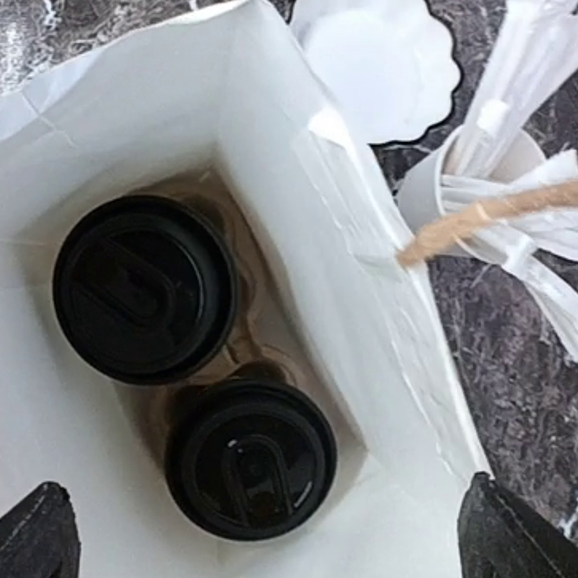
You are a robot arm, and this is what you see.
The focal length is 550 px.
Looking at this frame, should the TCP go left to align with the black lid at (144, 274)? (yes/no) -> Yes.
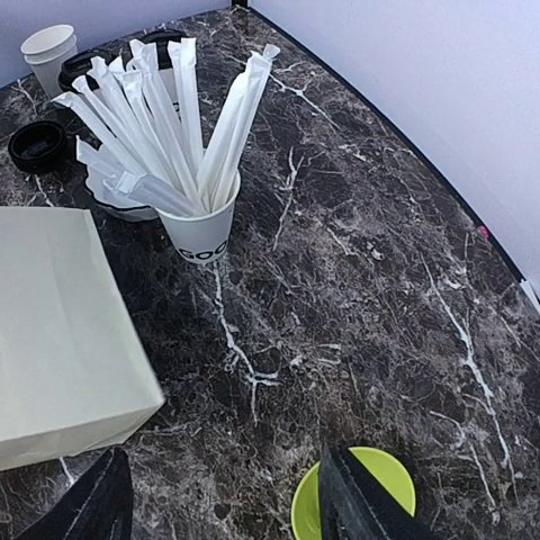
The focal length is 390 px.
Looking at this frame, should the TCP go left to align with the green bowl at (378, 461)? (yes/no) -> No.
